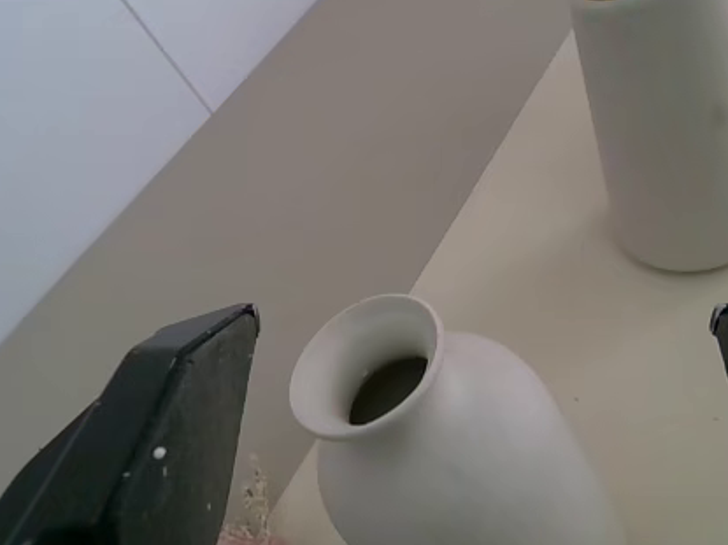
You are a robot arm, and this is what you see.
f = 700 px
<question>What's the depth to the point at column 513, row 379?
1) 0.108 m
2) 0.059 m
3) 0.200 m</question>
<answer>3</answer>
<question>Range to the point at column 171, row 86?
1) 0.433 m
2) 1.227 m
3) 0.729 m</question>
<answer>3</answer>
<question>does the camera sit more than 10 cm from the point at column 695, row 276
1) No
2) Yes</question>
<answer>2</answer>
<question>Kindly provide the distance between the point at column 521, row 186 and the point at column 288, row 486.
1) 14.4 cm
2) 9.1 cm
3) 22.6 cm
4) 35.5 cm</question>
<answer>3</answer>
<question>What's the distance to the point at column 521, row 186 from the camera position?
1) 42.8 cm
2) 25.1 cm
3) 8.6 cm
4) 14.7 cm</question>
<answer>1</answer>
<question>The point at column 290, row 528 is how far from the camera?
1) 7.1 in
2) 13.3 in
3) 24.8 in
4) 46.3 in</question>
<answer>2</answer>
